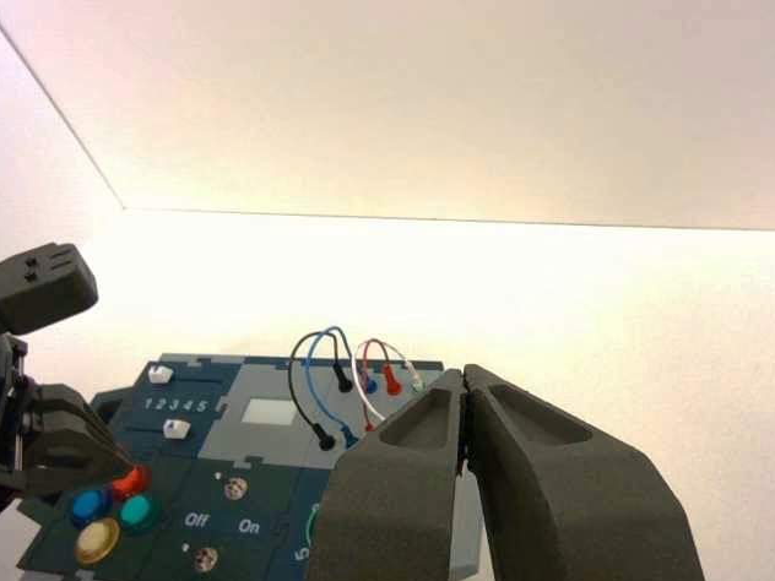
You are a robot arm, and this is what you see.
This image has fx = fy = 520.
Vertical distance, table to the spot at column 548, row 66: 0.206 metres.
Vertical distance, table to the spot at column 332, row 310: 0.000 metres.
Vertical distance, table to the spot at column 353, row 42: 0.245 metres.
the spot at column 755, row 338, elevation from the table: 0.000 metres.
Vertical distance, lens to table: 0.444 metres.
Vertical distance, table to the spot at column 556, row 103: 0.165 metres.
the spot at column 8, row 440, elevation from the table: 0.222 metres.
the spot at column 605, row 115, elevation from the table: 0.150 metres.
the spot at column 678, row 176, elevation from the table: 0.073 metres.
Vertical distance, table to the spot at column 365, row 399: 0.079 metres.
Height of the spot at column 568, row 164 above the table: 0.088 metres.
